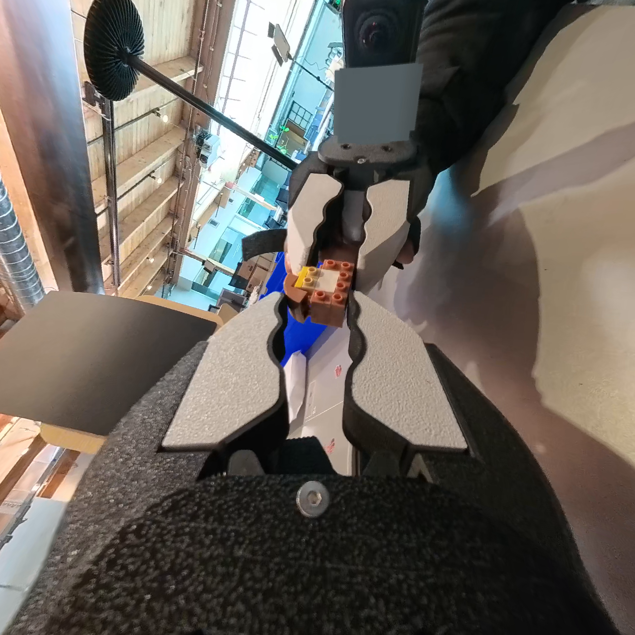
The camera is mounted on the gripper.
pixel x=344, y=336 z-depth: 380 mm.
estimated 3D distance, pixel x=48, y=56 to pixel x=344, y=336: 2814 mm.
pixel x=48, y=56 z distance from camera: 1723 mm.
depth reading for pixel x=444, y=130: 271 mm.
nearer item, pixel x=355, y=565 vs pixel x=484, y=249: Pixel x=355, y=565.
